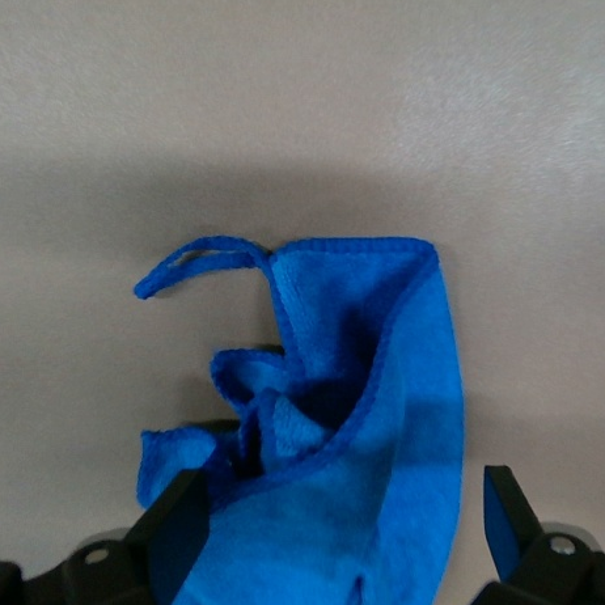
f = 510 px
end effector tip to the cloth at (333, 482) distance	17 mm
